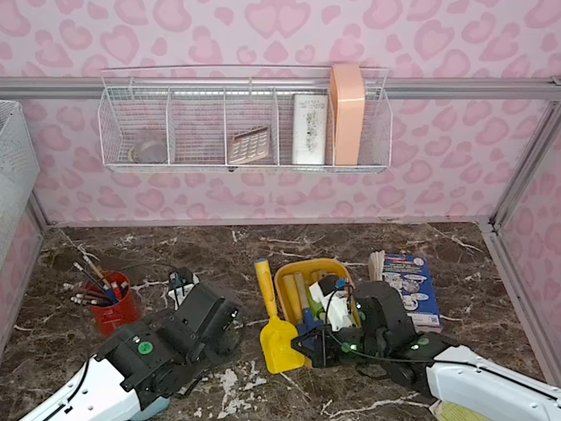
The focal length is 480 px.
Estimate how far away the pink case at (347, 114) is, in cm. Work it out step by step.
Actual span ~ 18.7 cm
Opposite edges: (347, 62), (347, 167)
Span in pixels = 167 - 62 = 105 px
Distance from the camera = focal length * actual span / span in pixels = 480 * 18.7 / 105 = 85.5 cm
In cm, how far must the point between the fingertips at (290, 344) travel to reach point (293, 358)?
2.7
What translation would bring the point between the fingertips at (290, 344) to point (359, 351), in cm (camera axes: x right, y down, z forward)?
9.5, -0.7, -10.9
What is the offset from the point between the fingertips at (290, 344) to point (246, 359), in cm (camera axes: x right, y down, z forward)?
-7.8, 5.7, 14.0
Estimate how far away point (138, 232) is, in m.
1.221
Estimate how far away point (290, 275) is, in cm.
104.8
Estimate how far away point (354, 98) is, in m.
0.827
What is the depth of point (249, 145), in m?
0.965
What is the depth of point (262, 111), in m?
1.038
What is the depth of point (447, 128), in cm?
107.9
